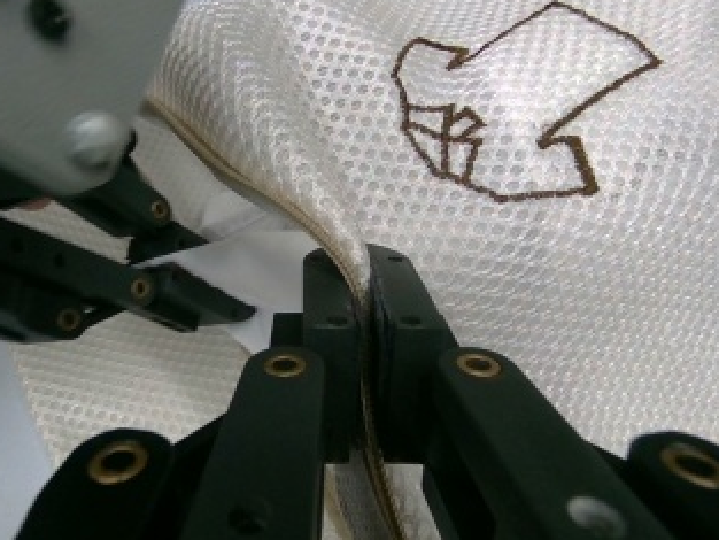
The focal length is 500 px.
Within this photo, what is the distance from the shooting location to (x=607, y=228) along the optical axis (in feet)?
0.56

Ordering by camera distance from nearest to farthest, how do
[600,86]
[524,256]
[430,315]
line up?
[430,315] → [524,256] → [600,86]

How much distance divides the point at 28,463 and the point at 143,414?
4.6cm

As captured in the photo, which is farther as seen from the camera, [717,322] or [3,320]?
[717,322]

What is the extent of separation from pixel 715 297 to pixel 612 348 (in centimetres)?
4.1

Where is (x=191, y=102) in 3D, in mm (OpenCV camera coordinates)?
(-42, -42, 120)

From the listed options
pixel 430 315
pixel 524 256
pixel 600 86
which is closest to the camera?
pixel 430 315

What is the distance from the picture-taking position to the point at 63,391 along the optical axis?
15.6cm

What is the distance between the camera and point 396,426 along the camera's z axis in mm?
83

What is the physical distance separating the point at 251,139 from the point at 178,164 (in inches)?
2.54

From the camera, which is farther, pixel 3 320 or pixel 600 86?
pixel 600 86

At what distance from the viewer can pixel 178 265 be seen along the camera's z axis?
0.14 m

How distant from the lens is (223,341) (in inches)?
6.53

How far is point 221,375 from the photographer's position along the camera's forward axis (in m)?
0.16

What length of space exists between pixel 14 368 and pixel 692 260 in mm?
238

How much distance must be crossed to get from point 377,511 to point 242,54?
105mm

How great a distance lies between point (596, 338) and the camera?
0.17m

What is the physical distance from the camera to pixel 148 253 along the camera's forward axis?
5.54 inches

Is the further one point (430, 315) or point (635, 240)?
point (635, 240)

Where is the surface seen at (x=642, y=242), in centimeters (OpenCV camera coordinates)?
(9.1, -0.9, 17.2)

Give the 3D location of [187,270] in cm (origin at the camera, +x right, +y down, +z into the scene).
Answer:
(-5.0, 0.0, 14.2)

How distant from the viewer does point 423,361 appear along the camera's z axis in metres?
0.08

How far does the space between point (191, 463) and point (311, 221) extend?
5.4 cm
